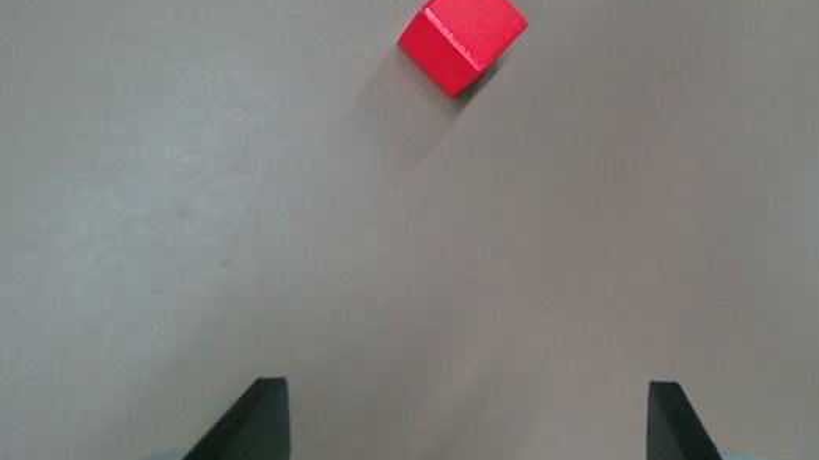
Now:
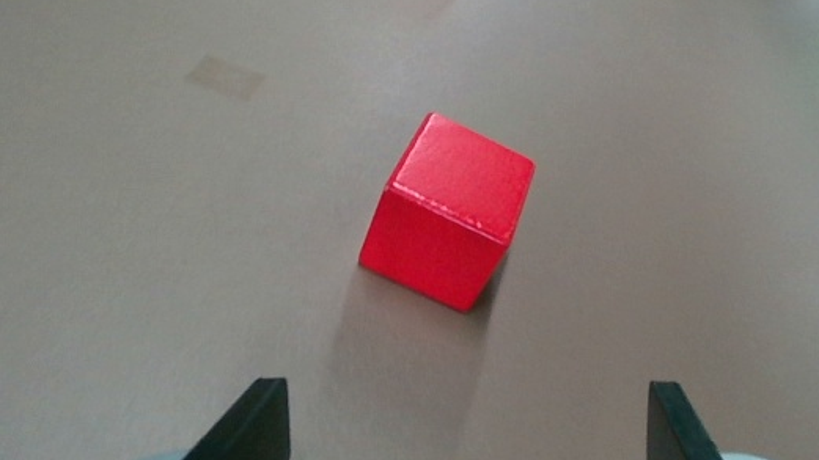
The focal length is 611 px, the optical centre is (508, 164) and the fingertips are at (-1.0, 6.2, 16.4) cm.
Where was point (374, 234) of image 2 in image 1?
[409, 32]
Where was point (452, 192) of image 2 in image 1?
[460, 27]
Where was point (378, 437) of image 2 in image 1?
[372, 145]
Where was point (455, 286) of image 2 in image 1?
[448, 80]
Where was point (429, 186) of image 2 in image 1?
[448, 17]
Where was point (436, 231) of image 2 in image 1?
[443, 47]
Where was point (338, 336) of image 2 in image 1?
[370, 83]
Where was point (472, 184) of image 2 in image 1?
[475, 26]
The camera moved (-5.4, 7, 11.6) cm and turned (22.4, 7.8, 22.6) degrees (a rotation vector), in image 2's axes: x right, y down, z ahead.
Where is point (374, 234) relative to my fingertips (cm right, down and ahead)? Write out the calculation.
Match in image 1: (409, 32)
Lens distortion: small
Corrected for the turn = (409, 32) rotated by (-22.4, -7.8, -22.6) degrees = (324, 335)
Disparity in y = 335 − 234 = 101 px
Pixels from centre = 335 − 164 = 171 px
Depth = (focal length × move down − pixels from centre × move ahead) ÷ disparity = (611 × 7 − 171 × 11.6) ÷ 101 = (4277 − 1983.6) ÷ 101 = 2293.4 ÷ 101 = 22.7 cm
Right of the camera = (x − centre x) × depth ÷ focal length = (374 − 508) × 22.7 ÷ 611 = -5.0 cm
Down from the camera = (y − centre y) × depth ÷ focal length = (234 − 164) × 22.7 ÷ 611 = 2.6 cm
From the fingertips = (right, down, depth) − fingertips = (-5.0, 2.6, 22.7) − (-1.0, 6.2, 16.4) = (-4.0, -3.6, 6.3) cm
If I closed now, would that point be between the fingertips? no
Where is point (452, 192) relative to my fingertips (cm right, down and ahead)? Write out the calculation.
Match in image 1: (460, 27)
Lens distortion: small
Corrected for the turn = (460, 27) rotated by (-22.4, -7.8, -22.6) degrees = (374, 310)
Disparity in y = 310 − 192 = 118 px
Pixels from centre = 310 − 164 = 146 px
Depth = (focal length × move down − pixels from centre × move ahead) ÷ disparity = (611 × 7 − 146 × 11.6) ÷ 118 = (4277 − 1693.6) ÷ 118 = 2583.4 ÷ 118 = 21.9 cm
Right of the camera = (x − centre x) × depth ÷ focal length = (452 − 508) × 21.9 ÷ 611 = -2.0 cm
Down from the camera = (y − centre y) × depth ÷ focal length = (192 − 164) × 21.9 ÷ 611 = 1.0 cm
From the fingertips = (right, down, depth) − fingertips = (-2.0, 1.0, 21.9) − (-1.0, 6.2, 16.4) = (-1.0, -5.2, 5.5) cm
If I closed now, would that point be between the fingertips? no
